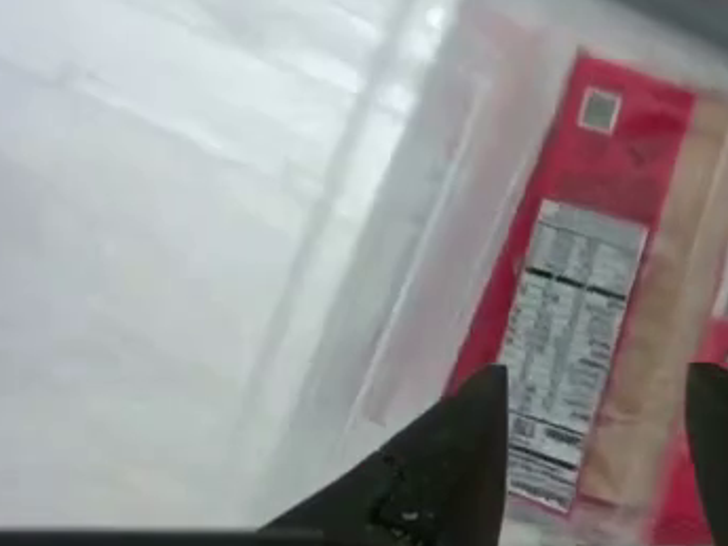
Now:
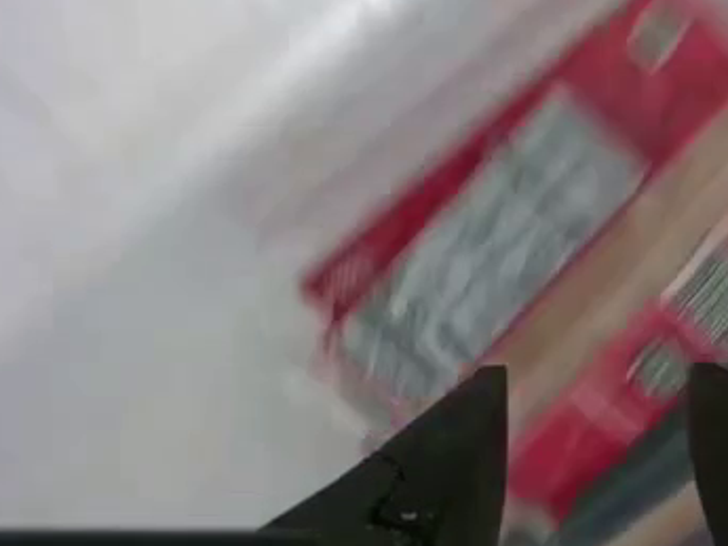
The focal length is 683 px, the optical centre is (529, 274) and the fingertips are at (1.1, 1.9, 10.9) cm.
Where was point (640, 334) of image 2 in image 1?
[713, 355]
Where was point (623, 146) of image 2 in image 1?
[618, 212]
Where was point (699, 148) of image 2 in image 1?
[682, 175]
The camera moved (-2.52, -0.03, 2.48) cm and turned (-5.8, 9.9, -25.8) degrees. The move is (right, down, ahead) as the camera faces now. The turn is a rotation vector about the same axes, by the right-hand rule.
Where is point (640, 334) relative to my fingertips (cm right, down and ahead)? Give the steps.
Same point in image 1: (713, 355)
Lens distortion: small
Corrected for the turn = (713, 355) rotated by (5.8, -9.9, 25.8) degrees = (557, 330)
Disparity in x = 557 − 640 = -83 px
Pixels from centre = 557 − 529 = 28 px
Depth = (focal length × move right − pixels from centre × move ahead) ÷ disparity = (683 × (-2.52) − 28 × 2.48) ÷ (-83) = (-1721.16 − 69.44) ÷ (-83) = -1790.6 ÷ (-83) = 21.6 cm
Right of the camera = (x − centre x) × depth ÷ focal length = (640 − 529) × 21.6 ÷ 683 = 3.5 cm
Down from the camera = (y − centre y) × depth ÷ focal length = (334 − 274) × 21.6 ÷ 683 = 1.9 cm
From the fingertips = (right, down, depth) − fingertips = (3.5, 1.9, 21.6) − (1.1, 1.9, 10.9) = (2.4, 0.0, 10.7) cm
If I closed now, would that point be between the fingertips? no
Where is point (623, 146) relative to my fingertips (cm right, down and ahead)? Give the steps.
Same point in image 1: (618, 212)
Lens distortion: small
Corrected for the turn = (618, 212) rotated by (5.8, -9.9, 25.8) degrees = (537, 164)
Disparity in x = 537 − 623 = -86 px
Pixels from centre = 537 − 529 = 8 px
Depth = (focal length × move right − pixels from centre × move ahead) ÷ disparity = (683 × (-2.52) − 8 × 2.48) ÷ (-86) = (-1721.16 − 19.84) ÷ (-86) = -1741 ÷ (-86) = 20.2 cm
Right of the camera = (x − centre x) × depth ÷ focal length = (623 − 529) × 20.2 ÷ 683 = 2.8 cm
Down from the camera = (y − centre y) × depth ÷ focal length = (146 − 274) × 20.2 ÷ 683 = -3.8 cm
From the fingertips = (right, down, depth) − fingertips = (2.8, -3.8, 20.2) − (1.1, 1.9, 10.9) = (1.7, -5.7, 9.3) cm
If I closed now, would that point be between the fingertips? no
